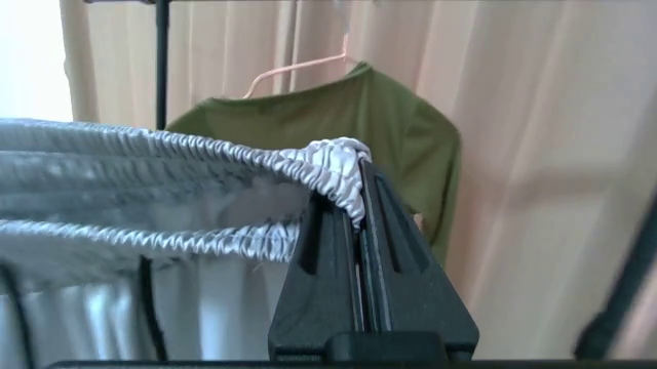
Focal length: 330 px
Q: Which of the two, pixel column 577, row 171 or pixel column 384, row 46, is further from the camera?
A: pixel column 384, row 46
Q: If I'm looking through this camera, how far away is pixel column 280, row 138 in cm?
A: 43.5
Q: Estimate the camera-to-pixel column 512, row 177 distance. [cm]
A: 47.6
